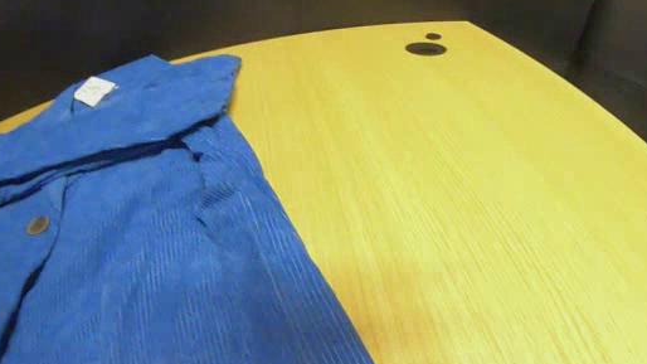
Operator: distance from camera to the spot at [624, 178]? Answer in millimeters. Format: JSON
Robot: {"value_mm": 267}
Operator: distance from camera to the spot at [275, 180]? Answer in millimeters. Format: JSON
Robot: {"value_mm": 304}
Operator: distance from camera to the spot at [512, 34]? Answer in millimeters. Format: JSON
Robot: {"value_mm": 648}
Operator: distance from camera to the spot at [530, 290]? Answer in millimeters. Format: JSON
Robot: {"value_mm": 198}
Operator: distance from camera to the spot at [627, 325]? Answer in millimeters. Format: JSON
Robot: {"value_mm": 167}
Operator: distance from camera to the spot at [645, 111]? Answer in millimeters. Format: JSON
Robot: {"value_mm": 595}
